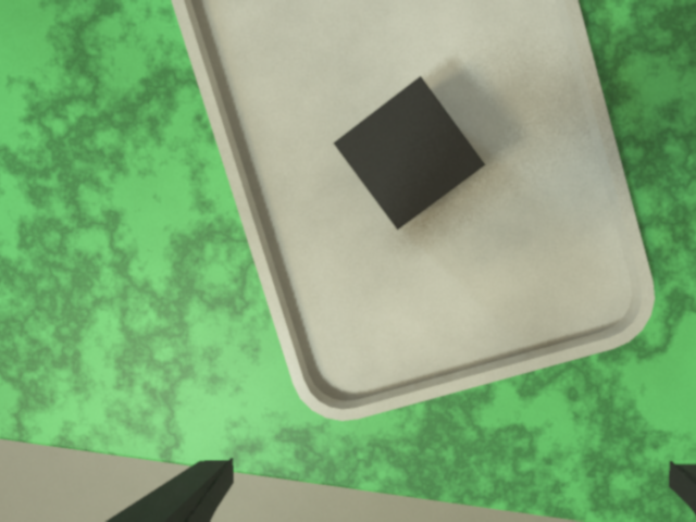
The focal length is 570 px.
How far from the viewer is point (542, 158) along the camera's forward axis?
0.224 metres

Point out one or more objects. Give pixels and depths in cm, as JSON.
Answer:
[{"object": "block", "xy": [409, 153], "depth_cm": 19.3}, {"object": "tray", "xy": [470, 257], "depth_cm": 23.0}]

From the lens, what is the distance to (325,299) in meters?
0.238

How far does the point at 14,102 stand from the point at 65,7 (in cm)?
4.6

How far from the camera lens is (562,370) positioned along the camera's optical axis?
233 mm

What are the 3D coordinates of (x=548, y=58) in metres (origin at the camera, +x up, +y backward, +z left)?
(0.080, -0.220, -0.080)

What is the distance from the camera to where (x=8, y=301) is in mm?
257

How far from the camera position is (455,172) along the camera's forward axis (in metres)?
0.191

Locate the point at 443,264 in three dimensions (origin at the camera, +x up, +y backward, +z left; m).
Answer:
(-0.002, -0.232, -0.039)

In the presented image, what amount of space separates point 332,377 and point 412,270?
5.7 centimetres

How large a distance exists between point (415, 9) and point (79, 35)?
0.140 m

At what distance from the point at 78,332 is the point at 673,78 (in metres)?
0.270

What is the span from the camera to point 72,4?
0.794ft

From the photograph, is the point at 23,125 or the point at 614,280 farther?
the point at 23,125

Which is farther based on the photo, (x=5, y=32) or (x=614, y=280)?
(x=5, y=32)

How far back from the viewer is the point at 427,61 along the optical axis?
225 mm

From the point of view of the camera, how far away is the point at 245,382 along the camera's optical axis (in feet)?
0.815
